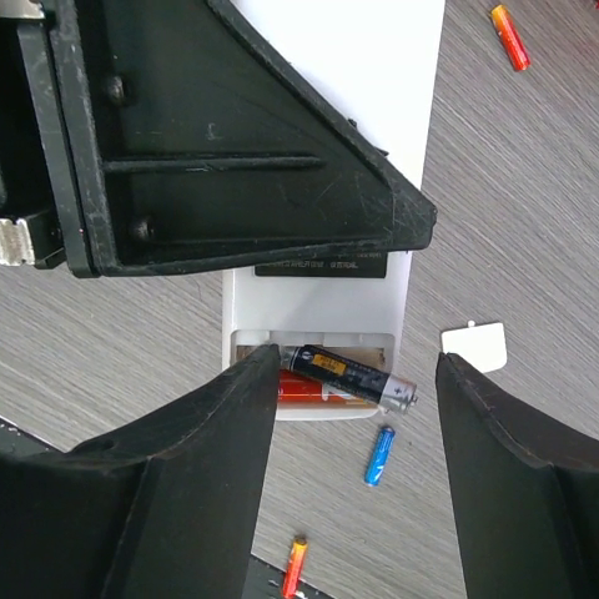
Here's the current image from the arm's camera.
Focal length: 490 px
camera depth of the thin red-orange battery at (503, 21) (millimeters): 316
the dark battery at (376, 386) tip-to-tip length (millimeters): 43
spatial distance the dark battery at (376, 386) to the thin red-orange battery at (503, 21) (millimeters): 281
